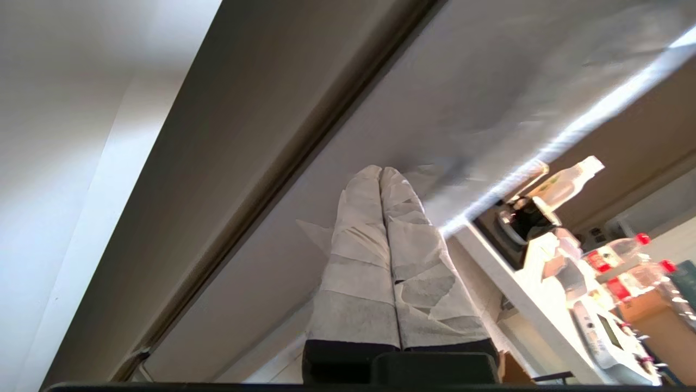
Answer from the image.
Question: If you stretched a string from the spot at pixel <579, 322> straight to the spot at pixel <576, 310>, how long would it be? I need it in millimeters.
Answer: 30 millimeters

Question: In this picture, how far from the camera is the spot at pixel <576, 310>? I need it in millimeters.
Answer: 759 millimeters

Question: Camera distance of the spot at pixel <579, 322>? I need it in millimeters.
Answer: 736 millimeters

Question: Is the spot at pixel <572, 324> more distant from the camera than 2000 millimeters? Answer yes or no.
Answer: no

